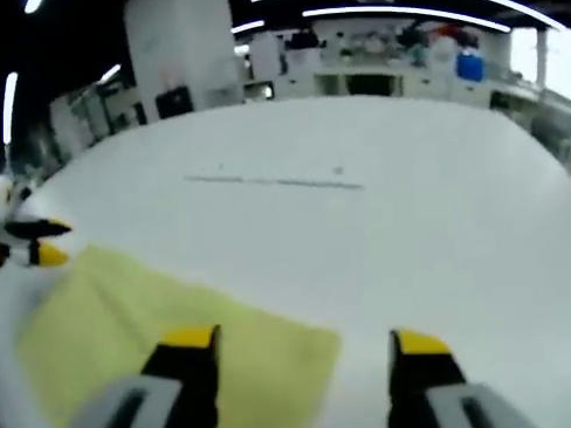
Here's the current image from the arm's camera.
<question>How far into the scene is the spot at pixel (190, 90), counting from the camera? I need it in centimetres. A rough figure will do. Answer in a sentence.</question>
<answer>The camera sees the spot at pixel (190, 90) at a depth of 229 centimetres.</answer>
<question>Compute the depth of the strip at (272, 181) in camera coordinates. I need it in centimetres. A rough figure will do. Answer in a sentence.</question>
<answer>From the lens, the strip at (272, 181) is about 35 centimetres away.</answer>
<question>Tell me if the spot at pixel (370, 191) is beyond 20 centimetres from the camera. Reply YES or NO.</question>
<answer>YES</answer>
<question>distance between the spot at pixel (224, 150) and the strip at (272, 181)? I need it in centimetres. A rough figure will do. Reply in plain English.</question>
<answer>Straight-line distance, the spot at pixel (224, 150) to the strip at (272, 181): 21 centimetres.</answer>
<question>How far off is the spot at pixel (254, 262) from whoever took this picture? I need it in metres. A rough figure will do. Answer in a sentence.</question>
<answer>Seen from the camera, the spot at pixel (254, 262) lies at a depth of 0.22 metres.</answer>
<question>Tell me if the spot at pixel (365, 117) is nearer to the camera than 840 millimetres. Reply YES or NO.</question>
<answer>YES</answer>
